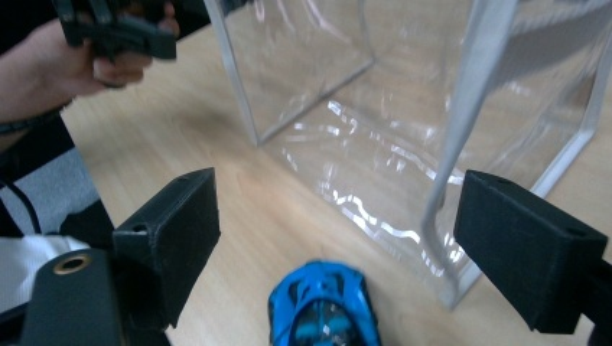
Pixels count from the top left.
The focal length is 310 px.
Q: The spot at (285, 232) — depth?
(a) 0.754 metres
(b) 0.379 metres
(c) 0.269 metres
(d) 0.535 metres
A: c
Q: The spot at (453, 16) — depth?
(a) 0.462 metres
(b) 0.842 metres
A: a
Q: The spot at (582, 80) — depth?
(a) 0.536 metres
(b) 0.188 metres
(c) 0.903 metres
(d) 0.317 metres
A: d
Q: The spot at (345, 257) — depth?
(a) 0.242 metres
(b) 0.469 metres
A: a
